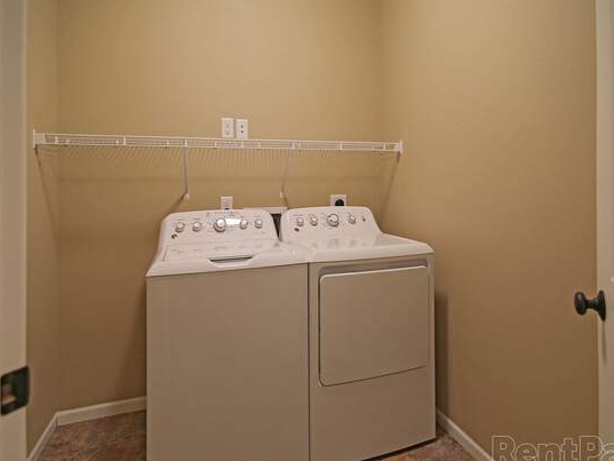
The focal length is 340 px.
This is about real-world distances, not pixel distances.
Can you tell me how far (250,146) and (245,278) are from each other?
0.90 meters

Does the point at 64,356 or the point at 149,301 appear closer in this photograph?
the point at 149,301

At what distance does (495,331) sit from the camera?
1.47 metres

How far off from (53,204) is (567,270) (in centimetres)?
225

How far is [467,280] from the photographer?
1619 millimetres

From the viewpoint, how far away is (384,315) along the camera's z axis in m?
1.55

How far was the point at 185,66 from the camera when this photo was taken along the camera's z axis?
194 cm

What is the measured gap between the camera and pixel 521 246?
4.39ft

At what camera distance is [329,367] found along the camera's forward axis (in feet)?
4.84

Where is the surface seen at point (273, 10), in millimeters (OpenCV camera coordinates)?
(-200, -1320, 2071)

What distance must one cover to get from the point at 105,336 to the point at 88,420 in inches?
17.7

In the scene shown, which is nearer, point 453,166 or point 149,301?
point 149,301

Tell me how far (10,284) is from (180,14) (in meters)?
1.98

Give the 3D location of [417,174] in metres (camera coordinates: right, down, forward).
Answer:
(0.62, -0.32, 1.94)

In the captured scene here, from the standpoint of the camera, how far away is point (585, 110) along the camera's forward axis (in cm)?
109

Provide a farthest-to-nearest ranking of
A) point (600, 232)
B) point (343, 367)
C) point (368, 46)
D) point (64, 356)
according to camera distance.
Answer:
point (368, 46)
point (64, 356)
point (343, 367)
point (600, 232)

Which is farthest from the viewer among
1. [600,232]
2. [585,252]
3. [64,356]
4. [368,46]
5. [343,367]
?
[368,46]

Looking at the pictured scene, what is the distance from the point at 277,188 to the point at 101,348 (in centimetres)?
133

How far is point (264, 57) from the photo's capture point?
2.07 metres

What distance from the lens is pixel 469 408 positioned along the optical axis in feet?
5.32

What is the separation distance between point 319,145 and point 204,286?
45.6 inches

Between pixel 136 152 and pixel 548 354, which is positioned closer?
pixel 548 354

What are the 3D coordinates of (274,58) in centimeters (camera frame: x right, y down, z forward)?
(-20, -104, 209)
